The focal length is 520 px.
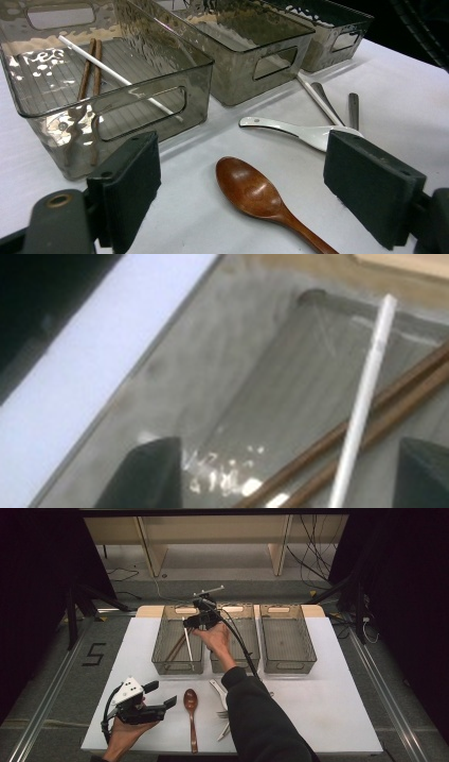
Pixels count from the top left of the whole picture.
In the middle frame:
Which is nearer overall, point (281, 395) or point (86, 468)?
point (86, 468)

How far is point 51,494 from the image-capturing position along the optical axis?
21.5 cm

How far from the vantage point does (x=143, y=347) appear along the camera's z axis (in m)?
0.352

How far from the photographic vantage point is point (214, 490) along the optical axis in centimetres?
27.0

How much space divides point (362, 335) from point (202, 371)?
0.306ft

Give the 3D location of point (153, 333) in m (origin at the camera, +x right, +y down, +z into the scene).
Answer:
(-0.047, -0.031, 0.355)

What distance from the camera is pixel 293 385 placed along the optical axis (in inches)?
11.43

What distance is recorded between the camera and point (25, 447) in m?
0.337

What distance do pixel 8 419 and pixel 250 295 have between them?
19.2 centimetres

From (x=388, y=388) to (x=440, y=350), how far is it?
34 millimetres

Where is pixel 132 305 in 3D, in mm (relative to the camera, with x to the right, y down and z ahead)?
(-65, -53, 378)

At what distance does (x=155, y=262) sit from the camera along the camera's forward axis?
39.6 cm

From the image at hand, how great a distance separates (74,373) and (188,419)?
0.121 m

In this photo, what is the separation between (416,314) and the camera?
0.938ft

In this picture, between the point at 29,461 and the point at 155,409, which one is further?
the point at 29,461

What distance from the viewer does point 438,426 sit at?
24.7 cm
